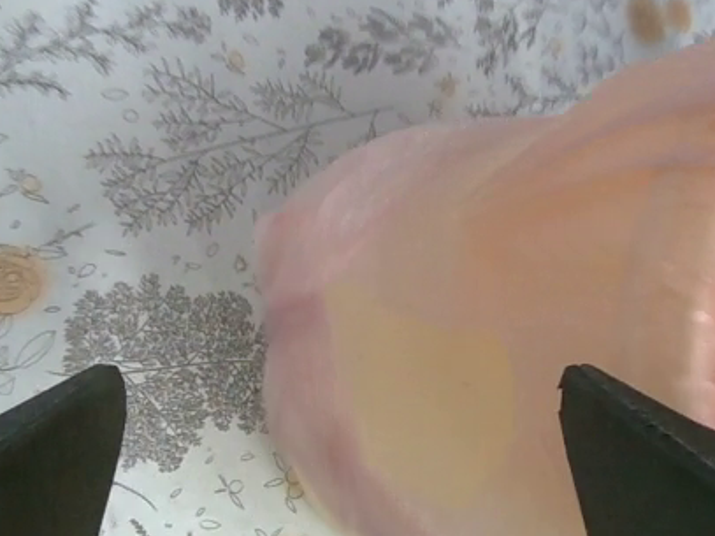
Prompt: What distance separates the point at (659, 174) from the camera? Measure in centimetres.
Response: The distance between the lens and the point at (659, 174) is 18.1 centimetres.

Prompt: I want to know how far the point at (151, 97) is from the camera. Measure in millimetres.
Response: From the lens, the point at (151, 97) is about 353 millimetres away.

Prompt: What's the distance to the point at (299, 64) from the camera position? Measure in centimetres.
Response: From the lens, the point at (299, 64) is about 39.3 centimetres away.

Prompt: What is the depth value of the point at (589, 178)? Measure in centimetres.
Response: The z-distance from the camera to the point at (589, 178) is 19.4 centimetres.

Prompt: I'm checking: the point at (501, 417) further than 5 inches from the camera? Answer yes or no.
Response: Yes.

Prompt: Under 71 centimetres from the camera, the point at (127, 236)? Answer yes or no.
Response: Yes.

